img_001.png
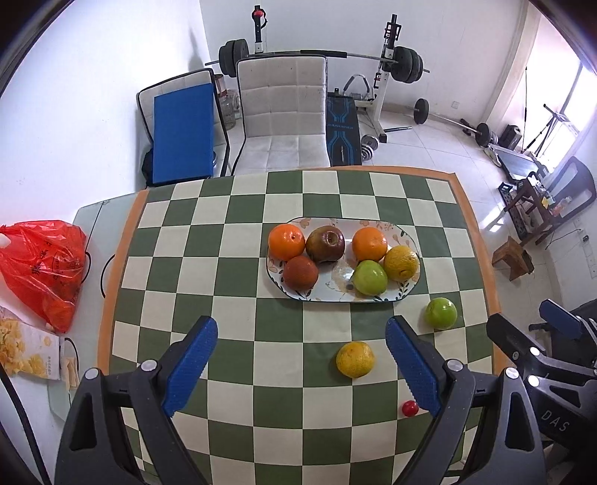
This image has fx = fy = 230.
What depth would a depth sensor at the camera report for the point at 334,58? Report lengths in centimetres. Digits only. 141.7
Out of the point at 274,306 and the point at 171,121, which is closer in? point at 274,306
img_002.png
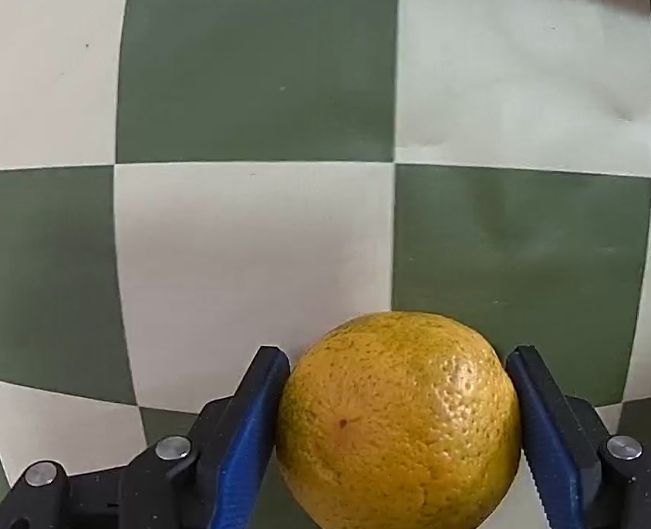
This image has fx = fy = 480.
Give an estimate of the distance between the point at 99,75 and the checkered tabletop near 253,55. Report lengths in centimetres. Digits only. 4.8
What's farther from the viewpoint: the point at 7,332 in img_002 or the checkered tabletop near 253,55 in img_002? point at 7,332 in img_002
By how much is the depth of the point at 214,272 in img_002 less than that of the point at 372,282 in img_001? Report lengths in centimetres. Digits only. 21.0
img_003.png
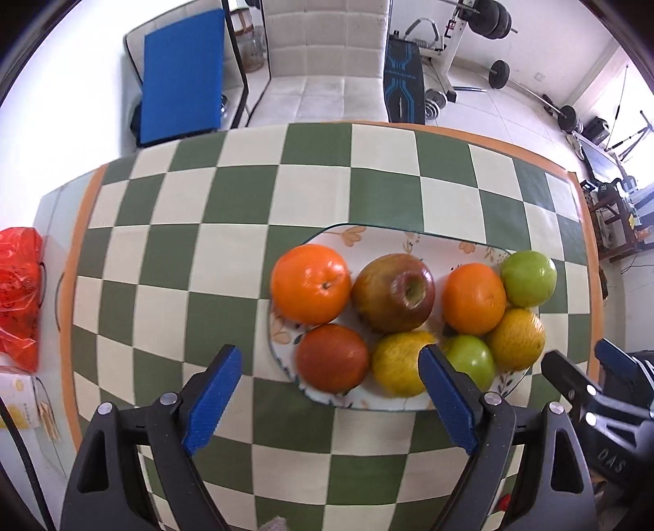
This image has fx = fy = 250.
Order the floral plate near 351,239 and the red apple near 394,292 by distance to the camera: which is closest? red apple
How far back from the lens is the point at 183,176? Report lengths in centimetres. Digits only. 25.9
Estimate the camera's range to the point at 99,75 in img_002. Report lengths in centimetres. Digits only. 12.0
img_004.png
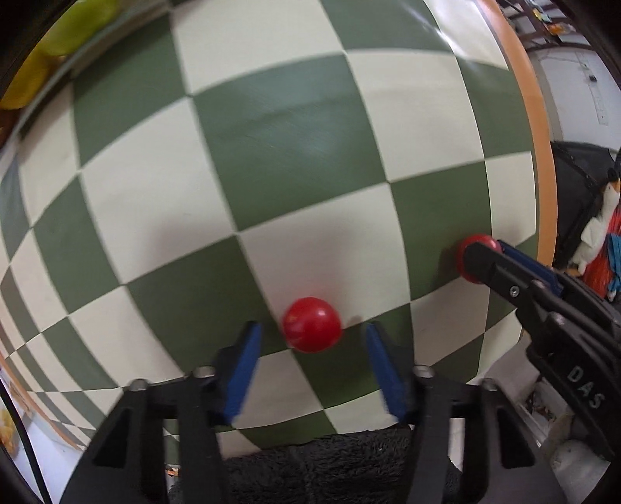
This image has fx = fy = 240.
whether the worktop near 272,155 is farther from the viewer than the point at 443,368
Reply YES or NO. NO
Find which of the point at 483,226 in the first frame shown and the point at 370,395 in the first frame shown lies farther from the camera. point at 483,226 in the first frame shown
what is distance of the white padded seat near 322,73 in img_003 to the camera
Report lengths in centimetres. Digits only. 66.0
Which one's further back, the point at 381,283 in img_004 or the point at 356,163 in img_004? point at 381,283 in img_004
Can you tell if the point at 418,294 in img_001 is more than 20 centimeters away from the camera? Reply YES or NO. YES
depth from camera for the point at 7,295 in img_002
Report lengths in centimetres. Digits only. 13.6
